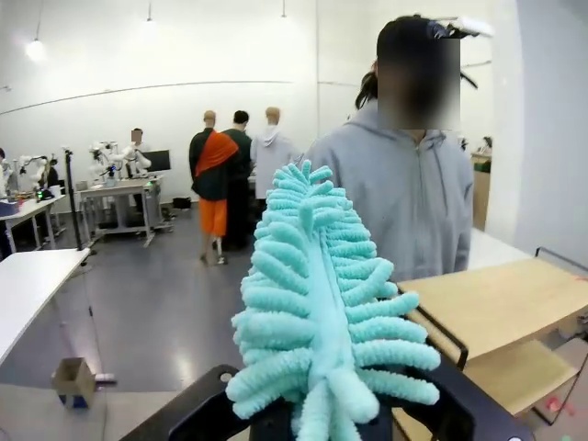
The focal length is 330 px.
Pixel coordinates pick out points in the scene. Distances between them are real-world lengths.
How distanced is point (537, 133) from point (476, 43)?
266.7 centimetres

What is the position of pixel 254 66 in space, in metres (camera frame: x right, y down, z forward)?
(-0.736, -2.903, 5.565)

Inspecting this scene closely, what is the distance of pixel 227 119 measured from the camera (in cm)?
577.4

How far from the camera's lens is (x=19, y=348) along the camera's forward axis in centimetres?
188.9

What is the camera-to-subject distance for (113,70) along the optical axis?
15.788 ft

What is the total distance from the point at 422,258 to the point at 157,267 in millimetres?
3402

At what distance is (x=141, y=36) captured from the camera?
4767 millimetres

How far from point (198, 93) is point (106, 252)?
3195 millimetres

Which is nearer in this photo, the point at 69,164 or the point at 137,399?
the point at 69,164

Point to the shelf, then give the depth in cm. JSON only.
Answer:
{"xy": [496, 304], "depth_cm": 40.0}

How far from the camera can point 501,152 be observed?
1.782 m

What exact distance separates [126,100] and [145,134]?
0.732 metres

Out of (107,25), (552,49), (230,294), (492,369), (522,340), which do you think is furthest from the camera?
(107,25)

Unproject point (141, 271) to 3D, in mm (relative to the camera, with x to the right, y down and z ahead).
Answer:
(-1715, 512, 3454)

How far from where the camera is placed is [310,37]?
567.1 centimetres

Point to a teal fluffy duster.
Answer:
(322, 304)

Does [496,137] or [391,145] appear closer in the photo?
[391,145]

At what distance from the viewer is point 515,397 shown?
1.385ft

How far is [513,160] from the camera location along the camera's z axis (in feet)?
5.551
